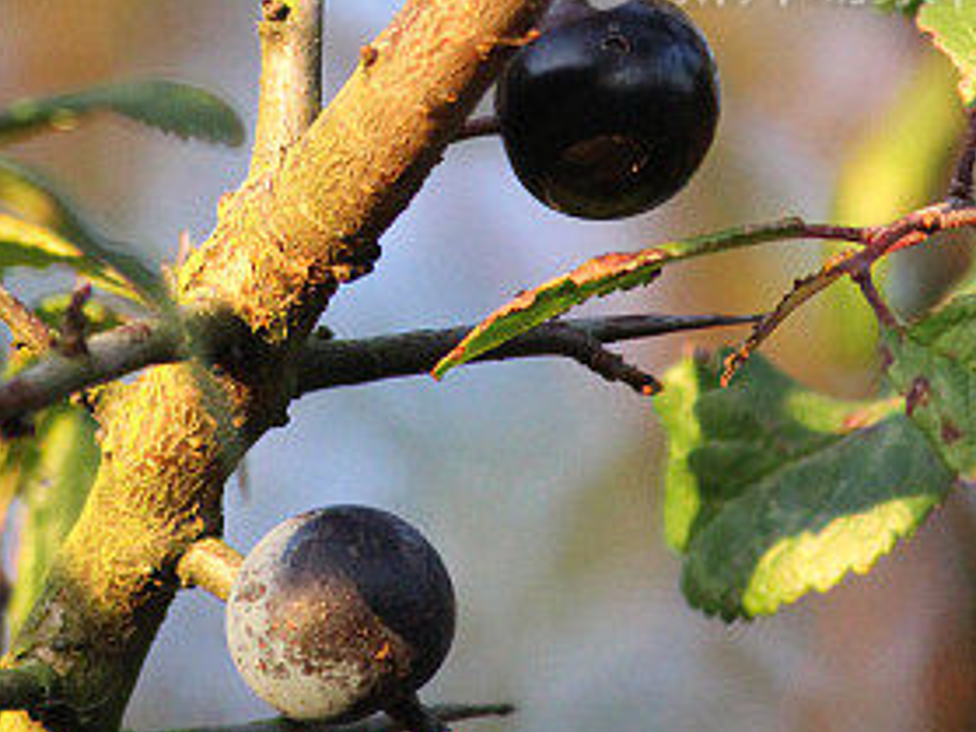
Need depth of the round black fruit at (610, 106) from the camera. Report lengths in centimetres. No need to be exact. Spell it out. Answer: twenty-one centimetres
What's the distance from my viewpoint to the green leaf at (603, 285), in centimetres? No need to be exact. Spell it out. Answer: twenty centimetres
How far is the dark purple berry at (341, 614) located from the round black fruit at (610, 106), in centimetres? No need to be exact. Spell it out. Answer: three centimetres
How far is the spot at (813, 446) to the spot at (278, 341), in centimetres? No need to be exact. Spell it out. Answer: four centimetres
